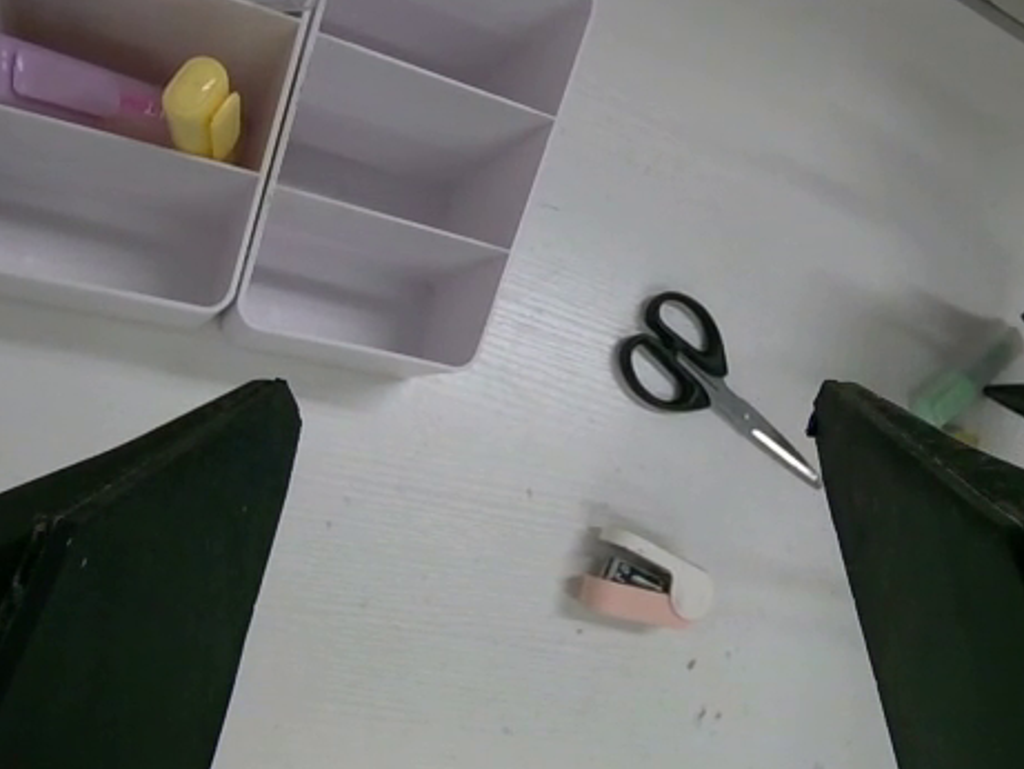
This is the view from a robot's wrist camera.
Prompt: Camera distance of the white organiser tray at (x=445, y=36)?
A. 646 mm
B. 369 mm
C. 121 mm
D. 211 mm
Response: B

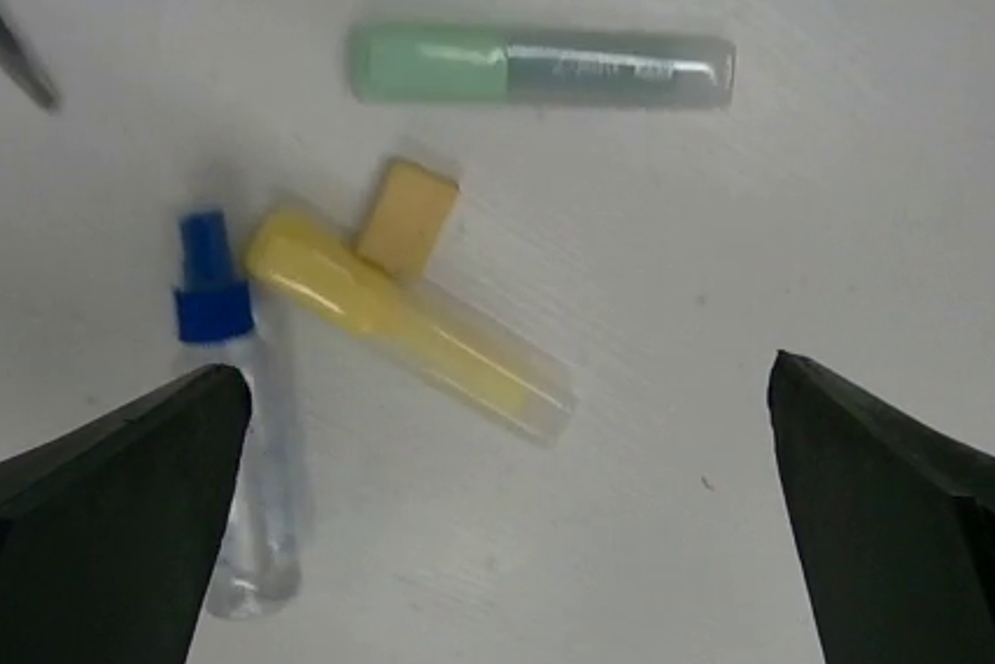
Prompt: Camera distance of the small yellow block?
A. 132 mm
B. 194 mm
C. 418 mm
D. 285 mm
Response: D

